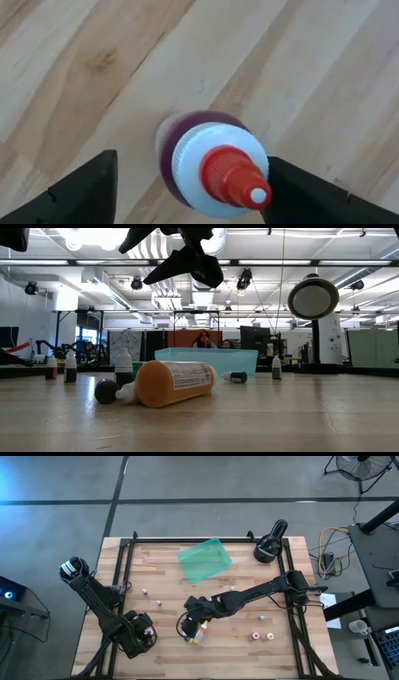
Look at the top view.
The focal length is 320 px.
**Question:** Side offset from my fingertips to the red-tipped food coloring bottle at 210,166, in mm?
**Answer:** right 3

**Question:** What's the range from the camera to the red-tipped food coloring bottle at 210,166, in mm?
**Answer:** 87

